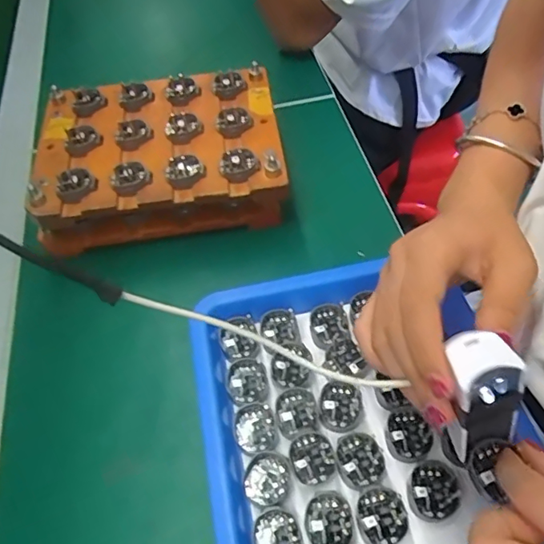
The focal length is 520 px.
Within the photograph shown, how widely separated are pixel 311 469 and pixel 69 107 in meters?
0.342

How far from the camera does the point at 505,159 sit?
0.314 m

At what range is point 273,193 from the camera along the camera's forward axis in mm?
370

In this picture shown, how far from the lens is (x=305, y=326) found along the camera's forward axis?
36.2 cm

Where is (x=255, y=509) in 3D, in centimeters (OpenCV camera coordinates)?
(-0.9, 13.0, 28.9)

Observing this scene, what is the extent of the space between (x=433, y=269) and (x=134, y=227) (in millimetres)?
236

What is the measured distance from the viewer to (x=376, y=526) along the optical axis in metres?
0.276

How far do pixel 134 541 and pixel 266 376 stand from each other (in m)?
0.115

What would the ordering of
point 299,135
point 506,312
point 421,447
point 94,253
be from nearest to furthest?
point 506,312 → point 421,447 → point 94,253 → point 299,135

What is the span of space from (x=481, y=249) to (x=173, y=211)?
22.3 centimetres

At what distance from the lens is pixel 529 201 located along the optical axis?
312mm

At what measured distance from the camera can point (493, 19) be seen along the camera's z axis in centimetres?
65.0

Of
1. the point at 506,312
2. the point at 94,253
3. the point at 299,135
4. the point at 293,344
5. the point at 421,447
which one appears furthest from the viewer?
the point at 299,135

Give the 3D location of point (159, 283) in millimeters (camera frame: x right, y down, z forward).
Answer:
(-90, 9, 411)

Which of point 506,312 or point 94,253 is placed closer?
point 506,312

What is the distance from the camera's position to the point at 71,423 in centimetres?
32.2

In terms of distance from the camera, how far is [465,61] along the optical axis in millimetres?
717

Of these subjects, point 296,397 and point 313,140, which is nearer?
point 296,397

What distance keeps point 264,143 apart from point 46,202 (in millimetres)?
165

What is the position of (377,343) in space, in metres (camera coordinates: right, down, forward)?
(0.054, 0.037, 0.270)

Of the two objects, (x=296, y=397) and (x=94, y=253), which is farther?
(x=94, y=253)

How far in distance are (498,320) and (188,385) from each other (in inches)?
7.67

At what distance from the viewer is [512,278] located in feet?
0.820
